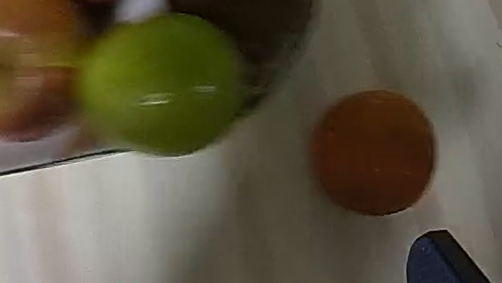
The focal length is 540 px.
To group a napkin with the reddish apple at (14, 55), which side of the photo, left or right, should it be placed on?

Left.

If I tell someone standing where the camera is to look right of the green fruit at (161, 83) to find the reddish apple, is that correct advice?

No.

